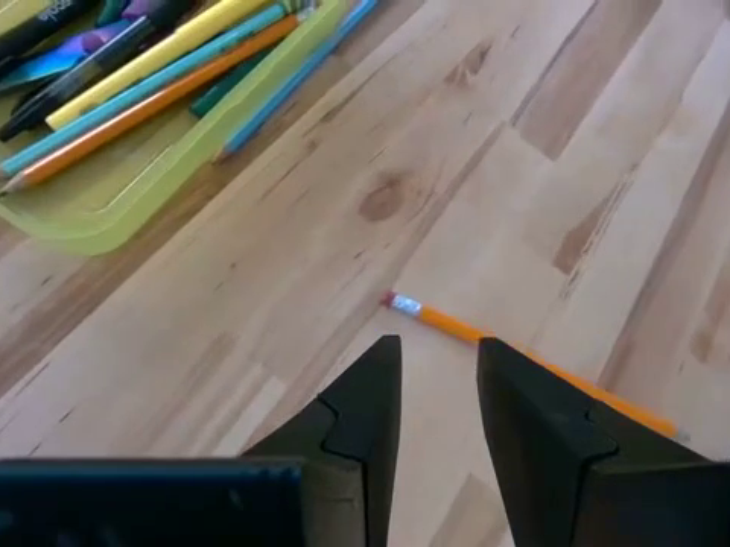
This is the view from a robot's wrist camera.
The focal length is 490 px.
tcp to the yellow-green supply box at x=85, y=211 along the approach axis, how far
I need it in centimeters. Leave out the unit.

12.5

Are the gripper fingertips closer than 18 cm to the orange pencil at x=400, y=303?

yes

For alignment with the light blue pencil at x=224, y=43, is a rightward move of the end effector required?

no

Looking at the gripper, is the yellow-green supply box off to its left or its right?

left

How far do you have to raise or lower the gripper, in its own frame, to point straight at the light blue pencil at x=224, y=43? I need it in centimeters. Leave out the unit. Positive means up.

8.3

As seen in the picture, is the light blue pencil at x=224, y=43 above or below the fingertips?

above

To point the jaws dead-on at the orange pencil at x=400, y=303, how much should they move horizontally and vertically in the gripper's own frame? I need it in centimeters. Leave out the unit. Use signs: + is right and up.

[-1.1, -4.3]

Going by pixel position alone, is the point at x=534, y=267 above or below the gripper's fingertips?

above

